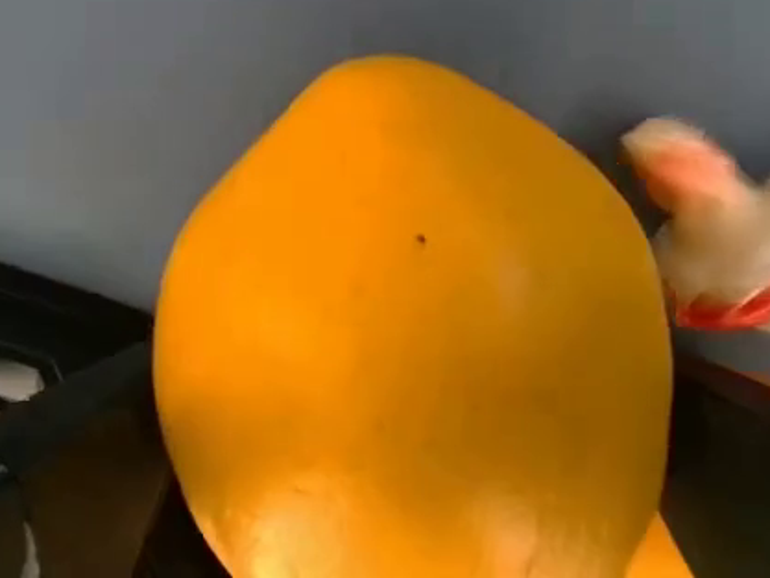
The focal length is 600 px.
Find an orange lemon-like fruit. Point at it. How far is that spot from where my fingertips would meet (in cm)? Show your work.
Where the fingertips would meet: at (382, 357), depth ~ 11.0 cm
Orange lemon-like fruit: at (414, 320), depth ~ 6.5 cm
Forward = object depth - fingertip depth = 6.5 - 11.0 = -4.5 cm
Right of the fingertips ~ -0.1 cm
Down from the fingertips ~ -1.2 cm
Total distance = sqrt(forward**2 + right**2 + down**2) = sqrt((-4.5)**2 + (-0.1)**2 + (-1.2)**2) = 4.7 cm
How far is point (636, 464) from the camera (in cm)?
6.9
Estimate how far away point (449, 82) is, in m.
0.074
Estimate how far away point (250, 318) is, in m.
0.071
